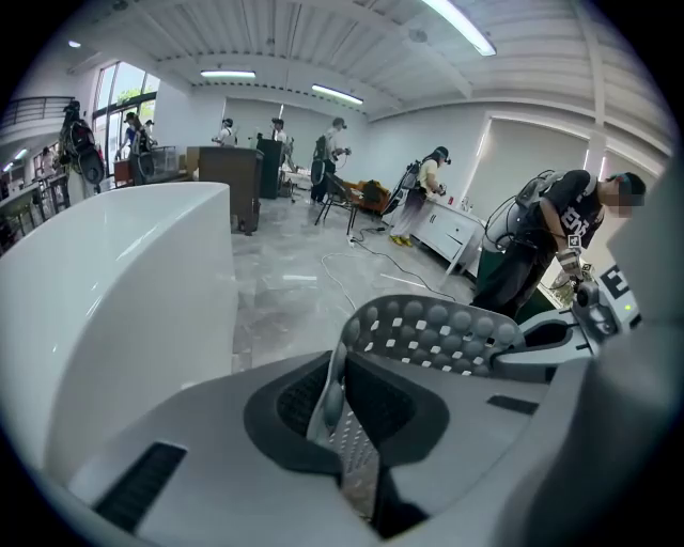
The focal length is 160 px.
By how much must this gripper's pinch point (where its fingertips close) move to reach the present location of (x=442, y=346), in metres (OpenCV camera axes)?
(0.099, 0.021, 0.032)

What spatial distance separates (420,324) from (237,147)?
1.542 m

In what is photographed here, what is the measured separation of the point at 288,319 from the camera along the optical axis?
2.565ft

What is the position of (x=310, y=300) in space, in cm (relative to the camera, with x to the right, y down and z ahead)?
(-17.1, 15.1, 93.6)

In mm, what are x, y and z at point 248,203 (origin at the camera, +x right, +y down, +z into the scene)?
(-781, -618, 1213)

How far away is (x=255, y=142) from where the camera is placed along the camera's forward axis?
1.062 metres

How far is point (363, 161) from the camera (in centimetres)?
442.0

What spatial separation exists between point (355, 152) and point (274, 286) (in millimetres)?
5185

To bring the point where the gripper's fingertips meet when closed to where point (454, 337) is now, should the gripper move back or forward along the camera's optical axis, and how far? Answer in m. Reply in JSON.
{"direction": "forward", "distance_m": 0.028}

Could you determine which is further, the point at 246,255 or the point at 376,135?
the point at 376,135

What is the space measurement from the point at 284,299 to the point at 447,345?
2.828ft

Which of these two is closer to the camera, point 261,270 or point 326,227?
point 261,270

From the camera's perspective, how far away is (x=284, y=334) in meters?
0.710

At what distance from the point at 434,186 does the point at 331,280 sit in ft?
6.222

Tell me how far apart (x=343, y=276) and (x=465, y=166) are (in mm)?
2723

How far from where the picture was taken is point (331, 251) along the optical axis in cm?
151.6

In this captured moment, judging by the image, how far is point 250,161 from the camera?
1023 mm

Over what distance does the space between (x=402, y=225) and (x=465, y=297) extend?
137.1cm

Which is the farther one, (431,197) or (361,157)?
(361,157)

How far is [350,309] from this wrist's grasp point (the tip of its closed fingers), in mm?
866

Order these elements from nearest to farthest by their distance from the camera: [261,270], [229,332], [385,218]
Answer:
[229,332]
[261,270]
[385,218]

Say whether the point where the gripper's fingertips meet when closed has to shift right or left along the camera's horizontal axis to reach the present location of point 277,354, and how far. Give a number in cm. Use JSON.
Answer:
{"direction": "left", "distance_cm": 27.2}

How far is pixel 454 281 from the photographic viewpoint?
1775 mm

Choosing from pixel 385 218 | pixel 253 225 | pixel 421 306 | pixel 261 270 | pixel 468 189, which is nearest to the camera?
pixel 421 306

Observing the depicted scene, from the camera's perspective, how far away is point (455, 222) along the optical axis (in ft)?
5.761

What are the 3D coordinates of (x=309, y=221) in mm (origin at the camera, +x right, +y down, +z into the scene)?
(-405, -724, 2092)

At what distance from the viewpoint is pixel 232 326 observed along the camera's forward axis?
0.613 meters
